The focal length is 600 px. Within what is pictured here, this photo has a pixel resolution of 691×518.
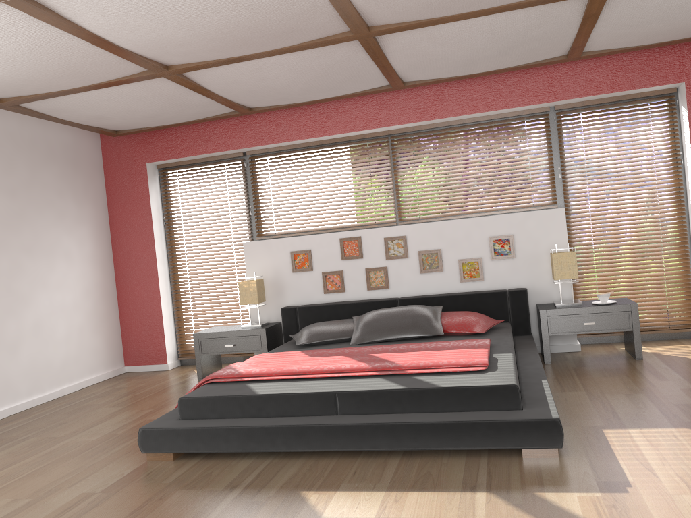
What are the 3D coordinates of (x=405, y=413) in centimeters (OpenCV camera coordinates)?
(30, 78, 302)

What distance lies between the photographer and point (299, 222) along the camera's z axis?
5898mm

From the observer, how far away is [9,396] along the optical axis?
4.74m

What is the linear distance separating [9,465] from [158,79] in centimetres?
268

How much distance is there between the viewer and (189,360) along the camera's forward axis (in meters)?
6.23

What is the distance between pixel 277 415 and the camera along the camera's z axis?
320 centimetres

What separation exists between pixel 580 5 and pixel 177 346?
480 centimetres

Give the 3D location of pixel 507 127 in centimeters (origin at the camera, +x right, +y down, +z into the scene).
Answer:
(146, -118, 537)

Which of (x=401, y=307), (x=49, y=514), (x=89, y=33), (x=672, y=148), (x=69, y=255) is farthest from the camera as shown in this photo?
(x=69, y=255)

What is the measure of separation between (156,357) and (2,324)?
1638mm

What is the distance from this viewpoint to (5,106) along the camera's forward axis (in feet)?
14.7

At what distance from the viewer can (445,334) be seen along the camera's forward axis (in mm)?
4546

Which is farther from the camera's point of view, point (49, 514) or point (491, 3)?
point (491, 3)

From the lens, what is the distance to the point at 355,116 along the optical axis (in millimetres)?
5471

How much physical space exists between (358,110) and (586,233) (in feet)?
7.48

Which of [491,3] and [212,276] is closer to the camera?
[491,3]

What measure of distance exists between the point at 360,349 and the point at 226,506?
1.72m

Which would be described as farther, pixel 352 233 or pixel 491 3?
pixel 352 233

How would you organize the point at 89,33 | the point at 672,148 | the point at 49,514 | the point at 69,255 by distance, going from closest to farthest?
the point at 49,514, the point at 89,33, the point at 672,148, the point at 69,255

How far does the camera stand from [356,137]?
5.63 metres

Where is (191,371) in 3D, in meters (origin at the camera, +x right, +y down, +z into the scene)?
(-1.51, 1.10, 5.86)

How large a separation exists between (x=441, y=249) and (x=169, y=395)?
2.59m

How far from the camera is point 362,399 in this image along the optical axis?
3081 millimetres
